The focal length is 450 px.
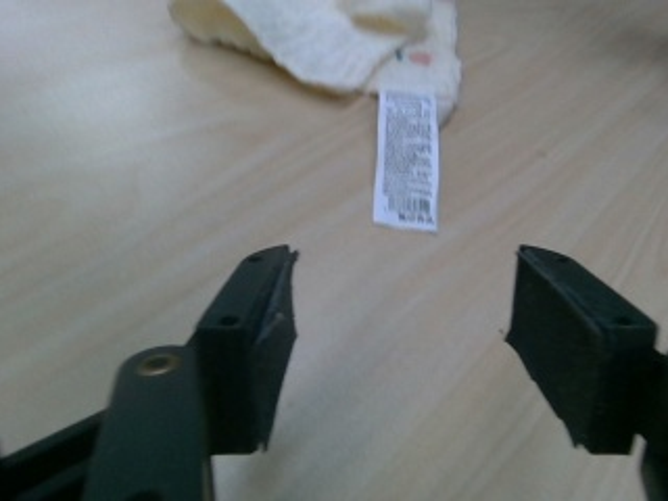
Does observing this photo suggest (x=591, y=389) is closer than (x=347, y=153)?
Yes

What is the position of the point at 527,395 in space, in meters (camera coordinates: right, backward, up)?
(0.068, -0.154, -0.051)

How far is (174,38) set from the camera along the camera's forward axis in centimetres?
24.7

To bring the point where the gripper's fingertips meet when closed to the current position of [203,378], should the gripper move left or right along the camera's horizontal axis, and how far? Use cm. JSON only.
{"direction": "left", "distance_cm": 3.7}

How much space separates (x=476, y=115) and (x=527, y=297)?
0.608 feet

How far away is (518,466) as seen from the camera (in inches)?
5.50

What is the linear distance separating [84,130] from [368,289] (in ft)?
0.447

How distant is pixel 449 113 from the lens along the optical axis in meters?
0.246

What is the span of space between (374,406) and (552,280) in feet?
0.268

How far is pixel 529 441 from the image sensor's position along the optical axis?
145mm

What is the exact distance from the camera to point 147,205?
0.579ft

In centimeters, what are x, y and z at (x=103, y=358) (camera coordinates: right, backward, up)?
(-7.0, -14.1, -3.3)

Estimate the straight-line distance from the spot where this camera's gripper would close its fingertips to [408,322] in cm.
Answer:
5.6

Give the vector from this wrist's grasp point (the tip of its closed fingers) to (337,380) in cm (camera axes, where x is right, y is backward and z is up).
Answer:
(-1.5, -3.5, -3.5)

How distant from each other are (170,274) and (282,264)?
0.082 metres

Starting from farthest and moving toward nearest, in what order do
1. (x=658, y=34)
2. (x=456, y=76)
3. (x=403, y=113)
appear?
(x=658, y=34) → (x=456, y=76) → (x=403, y=113)

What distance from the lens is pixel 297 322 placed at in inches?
6.21

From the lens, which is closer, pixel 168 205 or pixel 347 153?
pixel 168 205

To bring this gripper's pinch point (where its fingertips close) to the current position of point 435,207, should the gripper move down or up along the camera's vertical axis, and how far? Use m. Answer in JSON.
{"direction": "up", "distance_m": 0.026}

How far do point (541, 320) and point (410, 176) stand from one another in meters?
0.127

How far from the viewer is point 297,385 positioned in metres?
0.145

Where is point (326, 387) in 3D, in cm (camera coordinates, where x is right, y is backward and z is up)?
(-0.2, -14.6, -4.4)

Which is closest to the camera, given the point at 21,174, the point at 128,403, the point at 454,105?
the point at 128,403

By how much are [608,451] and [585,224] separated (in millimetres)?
165

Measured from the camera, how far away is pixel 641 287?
193mm

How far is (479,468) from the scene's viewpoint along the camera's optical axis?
138mm
